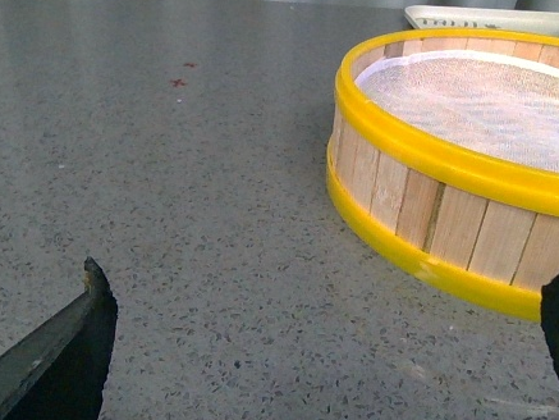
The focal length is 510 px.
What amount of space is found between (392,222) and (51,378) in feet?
0.592

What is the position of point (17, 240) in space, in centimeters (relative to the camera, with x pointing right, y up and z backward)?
(-12.6, -1.4, -24.4)

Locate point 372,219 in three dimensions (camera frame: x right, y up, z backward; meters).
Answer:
(0.044, -0.004, -0.244)

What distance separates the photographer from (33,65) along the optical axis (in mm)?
451

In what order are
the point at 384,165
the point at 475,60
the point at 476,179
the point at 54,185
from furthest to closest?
the point at 475,60 > the point at 54,185 > the point at 384,165 > the point at 476,179

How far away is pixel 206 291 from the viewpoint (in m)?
0.221

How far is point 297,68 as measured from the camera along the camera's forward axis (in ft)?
1.564

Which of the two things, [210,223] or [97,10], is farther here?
[97,10]

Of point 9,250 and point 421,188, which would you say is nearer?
point 421,188

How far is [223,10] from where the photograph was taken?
0.663 meters

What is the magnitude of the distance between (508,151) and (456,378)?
0.484ft

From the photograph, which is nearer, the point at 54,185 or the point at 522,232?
the point at 522,232

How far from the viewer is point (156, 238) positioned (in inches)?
9.82

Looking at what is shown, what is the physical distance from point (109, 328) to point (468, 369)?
14.5 cm

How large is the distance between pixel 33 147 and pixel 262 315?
0.204 meters

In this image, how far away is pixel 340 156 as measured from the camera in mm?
266

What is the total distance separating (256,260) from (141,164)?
11.5 centimetres

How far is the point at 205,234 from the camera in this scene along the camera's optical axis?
254 millimetres

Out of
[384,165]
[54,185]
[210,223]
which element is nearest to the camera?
[384,165]

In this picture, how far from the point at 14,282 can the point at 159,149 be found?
0.134m

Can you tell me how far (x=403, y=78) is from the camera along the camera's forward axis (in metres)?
0.349

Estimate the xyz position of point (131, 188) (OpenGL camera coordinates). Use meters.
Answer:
(-0.083, 0.012, -0.287)

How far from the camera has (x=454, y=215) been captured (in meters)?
0.210
